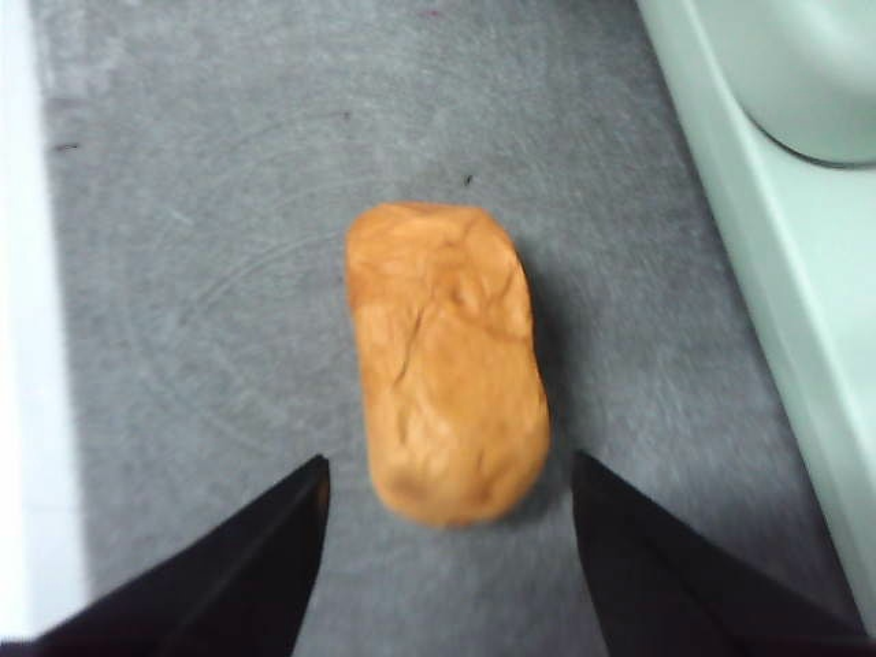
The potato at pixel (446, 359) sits 151 mm from the camera.
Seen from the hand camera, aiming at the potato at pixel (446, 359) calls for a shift up.
